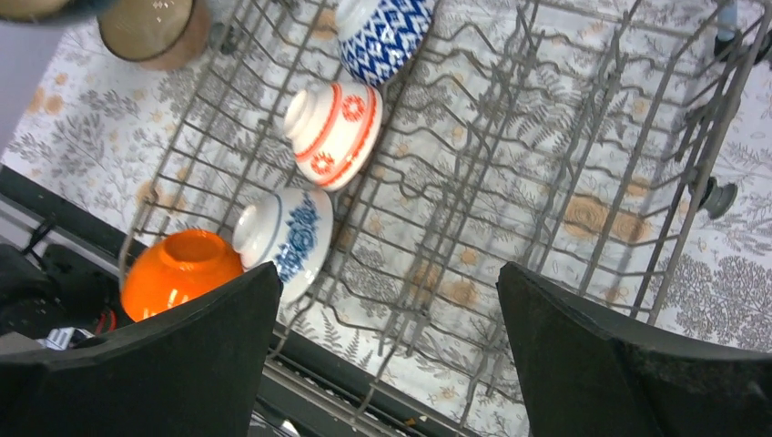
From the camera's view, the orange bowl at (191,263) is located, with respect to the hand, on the left.
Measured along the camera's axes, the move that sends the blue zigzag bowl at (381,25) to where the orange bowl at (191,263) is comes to 0.17 m to the left, 0.21 m down and 0.01 m back.
